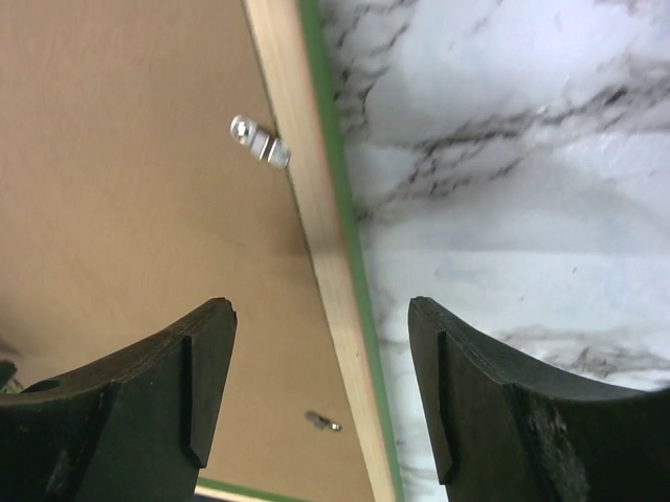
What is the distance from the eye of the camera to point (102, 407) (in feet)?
0.215

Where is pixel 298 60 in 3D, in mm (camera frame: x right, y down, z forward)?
(-11, -56, 118)

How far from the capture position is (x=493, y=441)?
7.3 centimetres

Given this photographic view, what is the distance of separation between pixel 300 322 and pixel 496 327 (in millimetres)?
90

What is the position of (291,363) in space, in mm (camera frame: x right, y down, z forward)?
(-25, 59, 218)

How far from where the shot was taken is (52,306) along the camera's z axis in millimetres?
248

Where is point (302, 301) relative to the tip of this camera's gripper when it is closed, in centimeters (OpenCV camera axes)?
(-1.0, 0.3, 4.0)

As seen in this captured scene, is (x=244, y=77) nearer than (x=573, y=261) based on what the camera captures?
Yes

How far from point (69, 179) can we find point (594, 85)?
0.677ft

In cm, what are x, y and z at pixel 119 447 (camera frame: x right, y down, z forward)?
(-3.8, 3.4, 7.1)

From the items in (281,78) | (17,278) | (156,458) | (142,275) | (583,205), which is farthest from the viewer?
(17,278)

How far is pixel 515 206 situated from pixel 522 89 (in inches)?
1.63

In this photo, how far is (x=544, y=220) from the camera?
0.149 m

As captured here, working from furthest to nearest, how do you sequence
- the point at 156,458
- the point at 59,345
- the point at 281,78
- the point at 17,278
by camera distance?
the point at 59,345 → the point at 17,278 → the point at 281,78 → the point at 156,458

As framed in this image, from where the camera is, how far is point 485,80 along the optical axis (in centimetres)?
12.7

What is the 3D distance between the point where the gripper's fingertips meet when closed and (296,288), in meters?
0.038

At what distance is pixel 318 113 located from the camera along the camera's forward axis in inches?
5.02

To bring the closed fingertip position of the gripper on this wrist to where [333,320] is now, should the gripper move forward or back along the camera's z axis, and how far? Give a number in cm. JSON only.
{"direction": "forward", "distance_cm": 3.1}

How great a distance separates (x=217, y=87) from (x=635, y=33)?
126 mm

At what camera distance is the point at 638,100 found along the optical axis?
0.394ft

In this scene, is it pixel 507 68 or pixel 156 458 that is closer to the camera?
pixel 156 458

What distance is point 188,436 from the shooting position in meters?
0.103

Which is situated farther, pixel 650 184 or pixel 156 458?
pixel 650 184

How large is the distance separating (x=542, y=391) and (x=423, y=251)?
10.9 cm

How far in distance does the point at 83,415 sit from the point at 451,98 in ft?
0.421

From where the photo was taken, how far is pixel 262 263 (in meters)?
0.182

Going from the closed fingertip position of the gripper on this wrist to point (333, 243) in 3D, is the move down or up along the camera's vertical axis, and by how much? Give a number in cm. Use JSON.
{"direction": "up", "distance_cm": 2.3}
